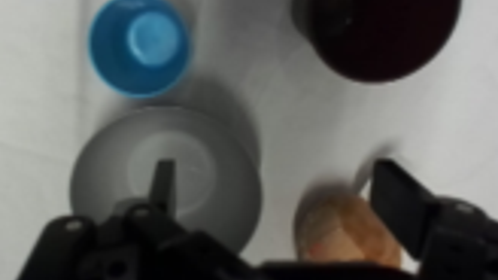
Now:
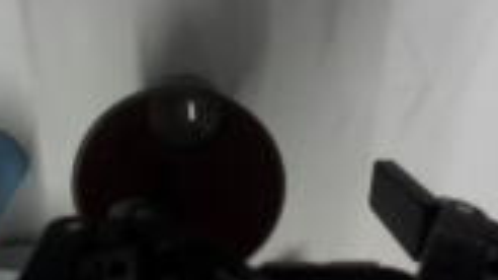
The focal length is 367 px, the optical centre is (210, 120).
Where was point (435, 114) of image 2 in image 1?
out of view
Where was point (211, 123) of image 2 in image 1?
[346, 15]
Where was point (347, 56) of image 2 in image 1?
out of view
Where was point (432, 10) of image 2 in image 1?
out of view
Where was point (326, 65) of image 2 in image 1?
out of view
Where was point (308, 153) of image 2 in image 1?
hidden
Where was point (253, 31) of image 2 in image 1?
out of view
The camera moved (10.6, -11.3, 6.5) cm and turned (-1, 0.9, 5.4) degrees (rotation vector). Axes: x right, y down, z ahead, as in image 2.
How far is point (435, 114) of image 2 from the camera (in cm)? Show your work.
In image 1: out of view, so can't triangulate
Depth by eye ≈ 28.8 cm
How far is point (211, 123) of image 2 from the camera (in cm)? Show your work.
In image 1: (346, 15)
Lens distortion: small
With the camera's turn undone = (346, 15) rotated by (1, -0.9, -5.4) degrees = (329, -3)
Shift in y = -3 − 123 = -126 px
Pixels from centre = -3 − 120 = -123 px
Depth = (focal length × move down − pixels from centre × move ahead) / shift = (367 × (-11.3) − (-123) × 6.5) / (-126) = (-4147.1 − (-799.5)) / (-126) = -3347.6 / (-126) = 26.6 cm
